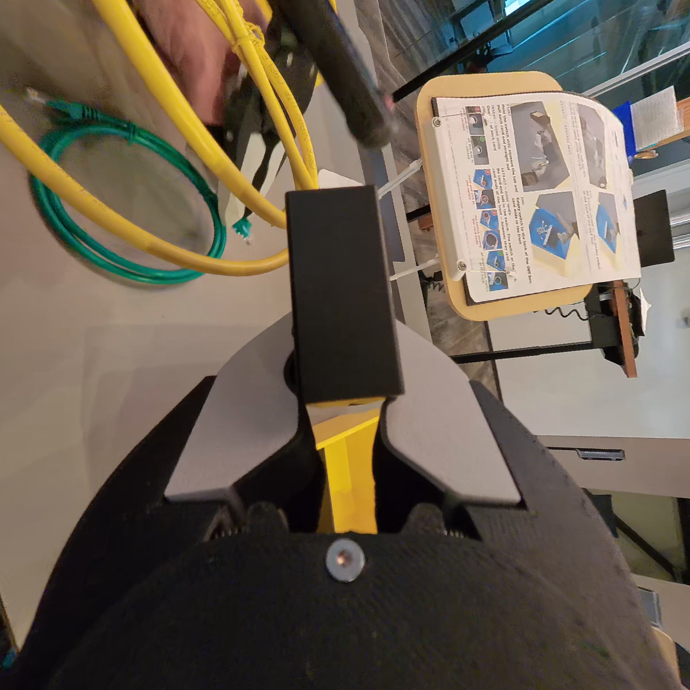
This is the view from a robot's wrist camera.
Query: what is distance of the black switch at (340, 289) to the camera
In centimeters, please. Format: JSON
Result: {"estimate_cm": 7.4}
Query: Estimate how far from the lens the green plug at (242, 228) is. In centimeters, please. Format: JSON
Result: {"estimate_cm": 30.7}
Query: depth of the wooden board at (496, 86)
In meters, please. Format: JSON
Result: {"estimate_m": 0.446}
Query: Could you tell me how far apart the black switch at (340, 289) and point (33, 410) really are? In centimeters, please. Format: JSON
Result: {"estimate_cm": 23.5}
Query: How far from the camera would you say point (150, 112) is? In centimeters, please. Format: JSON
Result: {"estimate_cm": 28.5}
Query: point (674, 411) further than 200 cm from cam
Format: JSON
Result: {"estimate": true}
